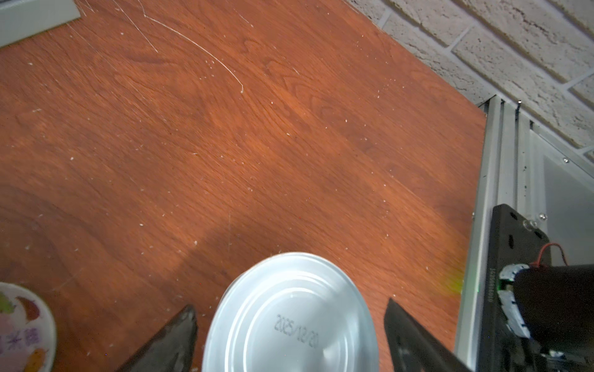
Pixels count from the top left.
Question: Which way is the can located at column 291, row 321 from the hand, and how far along each of the hand's axes (mm)?
Answer: Head 1 mm to the right, 0 mm down and 3 mm back.

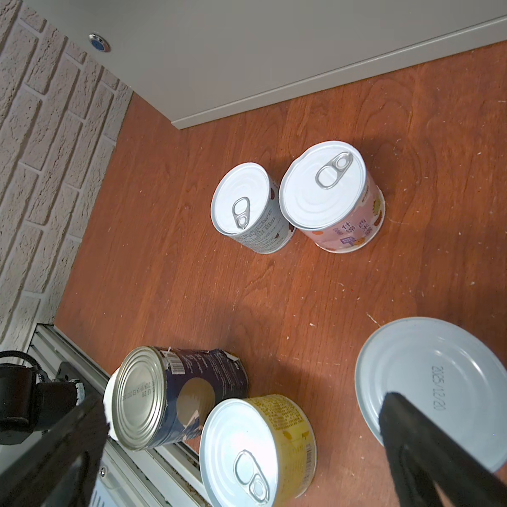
Question: Which way is the broad white-lidded can located at column 333, row 203 from the hand, and how far along each of the hand's axes (mm)?
Answer: Head 74 mm to the right, 16 mm up and 152 mm forward.

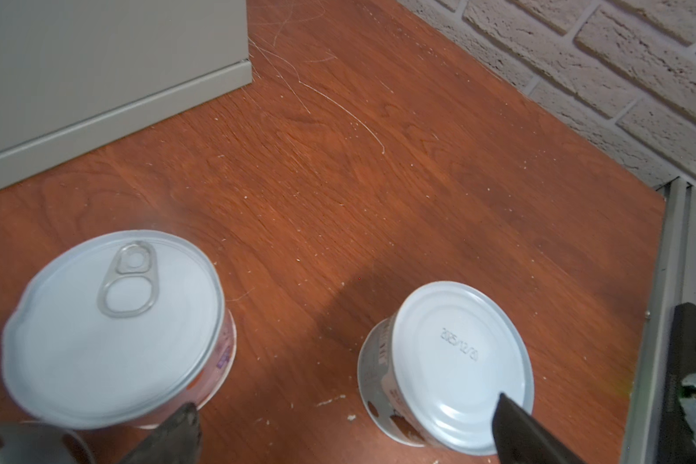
Question: Which way is the can located at column 118, row 333 from the hand, and how far along each of the hand's axes (mm)?
Answer: Head 91 mm to the left, 5 mm up and 31 mm forward.

